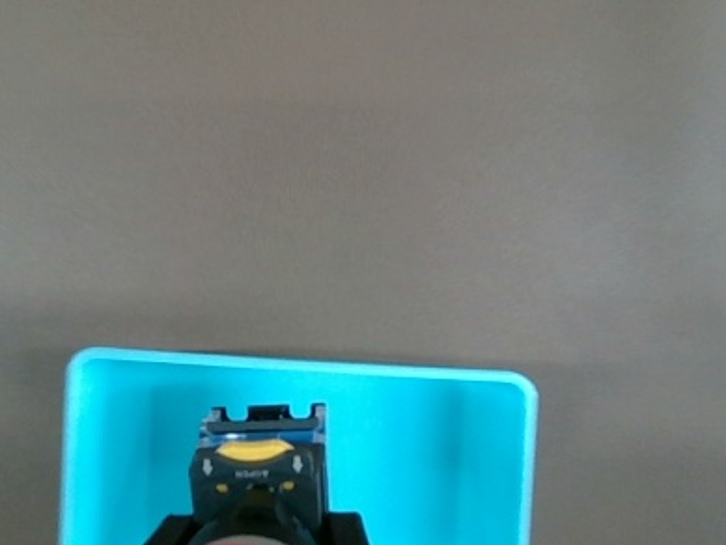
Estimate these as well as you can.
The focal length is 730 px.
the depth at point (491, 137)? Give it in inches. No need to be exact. 12 inches.
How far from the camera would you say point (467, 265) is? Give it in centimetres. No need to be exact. 29 centimetres.
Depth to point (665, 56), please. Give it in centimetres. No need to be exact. 30 centimetres.
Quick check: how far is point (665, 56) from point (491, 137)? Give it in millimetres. 76 millimetres.
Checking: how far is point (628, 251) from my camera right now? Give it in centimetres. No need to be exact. 30 centimetres.
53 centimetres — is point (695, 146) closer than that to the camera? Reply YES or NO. YES.
